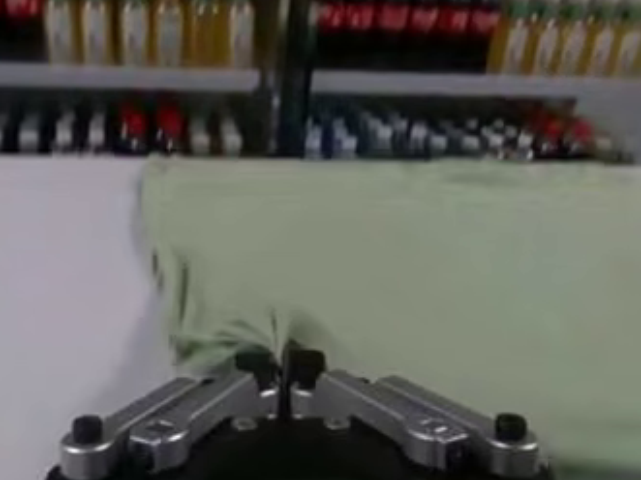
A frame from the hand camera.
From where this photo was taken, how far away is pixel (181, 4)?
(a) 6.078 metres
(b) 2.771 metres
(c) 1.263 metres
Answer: c
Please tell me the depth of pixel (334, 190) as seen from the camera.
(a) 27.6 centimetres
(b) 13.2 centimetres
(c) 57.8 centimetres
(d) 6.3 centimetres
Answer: c
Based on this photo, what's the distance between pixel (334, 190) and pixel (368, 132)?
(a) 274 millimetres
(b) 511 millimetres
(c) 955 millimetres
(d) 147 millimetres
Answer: c
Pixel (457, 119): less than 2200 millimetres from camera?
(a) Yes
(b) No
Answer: a
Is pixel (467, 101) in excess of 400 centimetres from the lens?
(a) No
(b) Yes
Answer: a
